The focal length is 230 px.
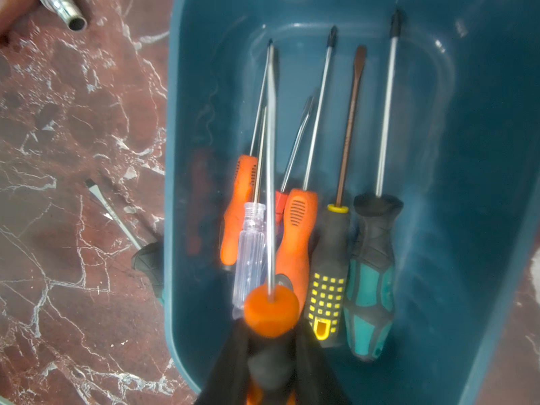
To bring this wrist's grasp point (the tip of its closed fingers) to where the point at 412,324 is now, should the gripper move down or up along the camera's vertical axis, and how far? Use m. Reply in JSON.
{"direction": "down", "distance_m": 0.027}

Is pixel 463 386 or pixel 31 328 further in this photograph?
pixel 31 328

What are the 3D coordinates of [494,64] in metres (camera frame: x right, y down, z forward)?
(0.109, -0.062, 0.109)

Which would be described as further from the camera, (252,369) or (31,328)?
(31,328)

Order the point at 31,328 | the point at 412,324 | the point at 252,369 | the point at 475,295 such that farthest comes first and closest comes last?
the point at 31,328
the point at 412,324
the point at 475,295
the point at 252,369

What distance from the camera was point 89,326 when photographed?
9.84 inches

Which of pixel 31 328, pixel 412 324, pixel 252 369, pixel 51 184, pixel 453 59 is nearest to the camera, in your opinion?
pixel 252 369

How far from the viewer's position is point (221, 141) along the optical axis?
0.158 m

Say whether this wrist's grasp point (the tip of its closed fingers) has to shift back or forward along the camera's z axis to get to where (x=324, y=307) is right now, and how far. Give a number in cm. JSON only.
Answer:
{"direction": "forward", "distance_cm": 5.9}

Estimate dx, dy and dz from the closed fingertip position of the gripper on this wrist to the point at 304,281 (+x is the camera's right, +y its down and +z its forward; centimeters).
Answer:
(2.3, 0.1, 6.0)

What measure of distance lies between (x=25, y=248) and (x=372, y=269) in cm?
34.9

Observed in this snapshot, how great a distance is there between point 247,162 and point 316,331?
11.9 cm

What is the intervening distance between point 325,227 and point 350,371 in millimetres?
99

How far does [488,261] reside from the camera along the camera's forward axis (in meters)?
0.104

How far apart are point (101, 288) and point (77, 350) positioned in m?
0.090

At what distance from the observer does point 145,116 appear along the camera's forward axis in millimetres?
191

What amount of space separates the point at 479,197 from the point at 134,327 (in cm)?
30.0

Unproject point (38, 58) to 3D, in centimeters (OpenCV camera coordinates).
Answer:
(-20.9, -12.1, 20.3)

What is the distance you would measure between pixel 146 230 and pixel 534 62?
0.867 feet

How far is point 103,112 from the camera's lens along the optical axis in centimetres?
19.9

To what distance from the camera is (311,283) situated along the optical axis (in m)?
0.157

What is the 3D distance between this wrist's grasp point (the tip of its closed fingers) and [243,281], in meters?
0.060

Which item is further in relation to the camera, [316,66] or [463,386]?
[316,66]

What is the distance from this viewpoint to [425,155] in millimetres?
148

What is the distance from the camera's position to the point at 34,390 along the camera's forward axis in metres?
0.292

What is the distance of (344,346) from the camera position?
0.586 ft

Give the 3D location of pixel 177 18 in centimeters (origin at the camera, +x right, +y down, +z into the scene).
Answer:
(-4.3, -7.9, 10.4)
